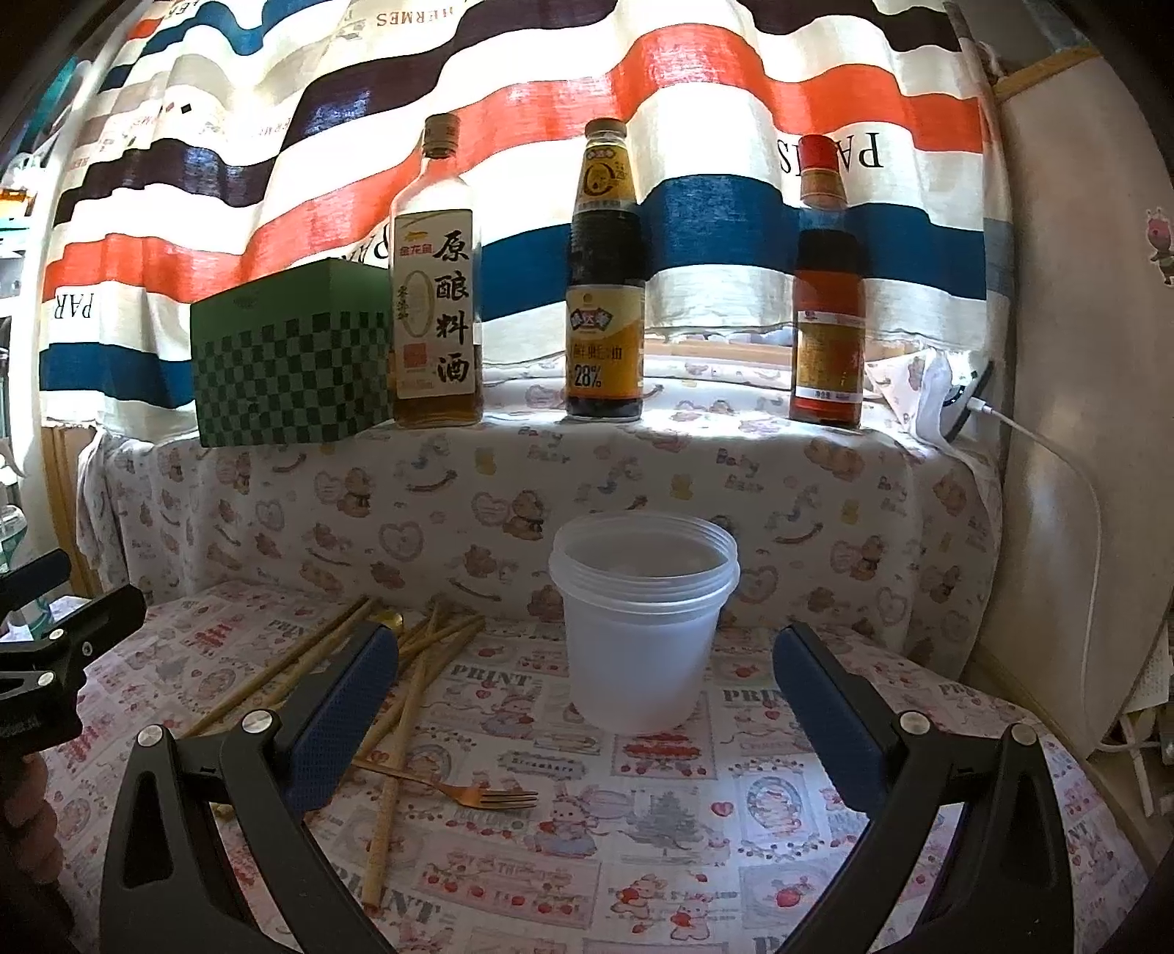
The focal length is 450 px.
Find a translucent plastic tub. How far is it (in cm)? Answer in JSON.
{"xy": [643, 624], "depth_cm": 19.3}
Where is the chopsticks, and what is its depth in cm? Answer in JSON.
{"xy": [412, 690], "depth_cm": 24.2}
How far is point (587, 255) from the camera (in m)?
0.292
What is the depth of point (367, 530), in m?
0.317
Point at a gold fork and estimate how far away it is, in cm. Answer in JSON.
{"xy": [470, 789], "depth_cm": 17.9}
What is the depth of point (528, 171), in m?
0.290
